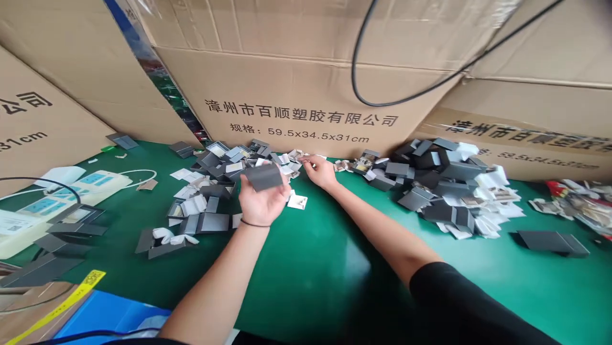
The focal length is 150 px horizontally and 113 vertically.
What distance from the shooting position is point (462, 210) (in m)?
0.34

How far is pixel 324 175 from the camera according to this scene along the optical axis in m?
0.36

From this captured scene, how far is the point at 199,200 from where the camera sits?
12.03 inches

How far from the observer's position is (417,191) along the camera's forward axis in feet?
1.23

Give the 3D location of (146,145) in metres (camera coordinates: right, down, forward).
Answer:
(-0.545, -0.124, 0.522)

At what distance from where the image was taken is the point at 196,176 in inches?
16.29

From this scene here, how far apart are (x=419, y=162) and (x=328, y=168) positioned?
25.4 centimetres

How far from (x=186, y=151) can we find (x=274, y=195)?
0.37 m

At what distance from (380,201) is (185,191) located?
504 mm

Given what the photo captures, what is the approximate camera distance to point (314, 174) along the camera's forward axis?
36.2 centimetres

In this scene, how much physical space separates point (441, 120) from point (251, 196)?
48.0cm

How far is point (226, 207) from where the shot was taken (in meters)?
0.33

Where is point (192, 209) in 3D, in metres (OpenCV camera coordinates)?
(-0.232, 0.098, 0.313)

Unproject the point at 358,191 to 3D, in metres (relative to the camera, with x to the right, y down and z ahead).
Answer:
(0.155, 0.072, 0.450)

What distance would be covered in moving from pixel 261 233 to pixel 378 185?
0.33 meters

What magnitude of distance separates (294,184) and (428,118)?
39.4 centimetres

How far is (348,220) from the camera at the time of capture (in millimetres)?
338

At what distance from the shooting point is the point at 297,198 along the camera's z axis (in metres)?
0.37
